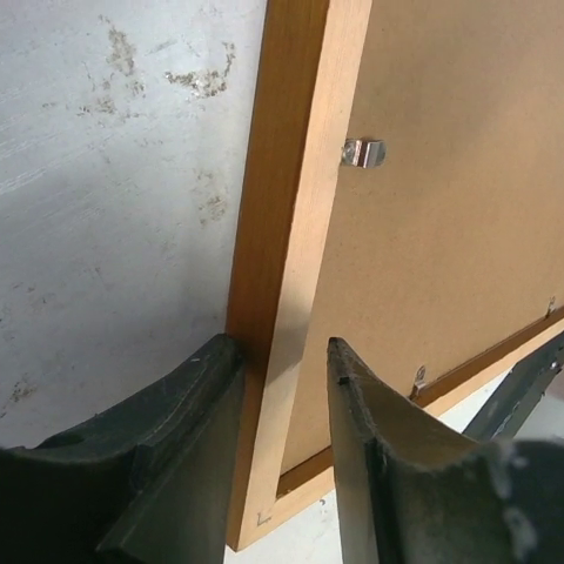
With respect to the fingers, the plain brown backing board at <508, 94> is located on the right.
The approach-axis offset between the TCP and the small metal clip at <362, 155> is 45mm.
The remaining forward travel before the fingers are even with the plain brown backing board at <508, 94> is 122mm.
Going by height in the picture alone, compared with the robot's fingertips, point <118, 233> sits higher.
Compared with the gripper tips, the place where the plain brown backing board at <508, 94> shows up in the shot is higher.
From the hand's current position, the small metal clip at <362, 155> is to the right.
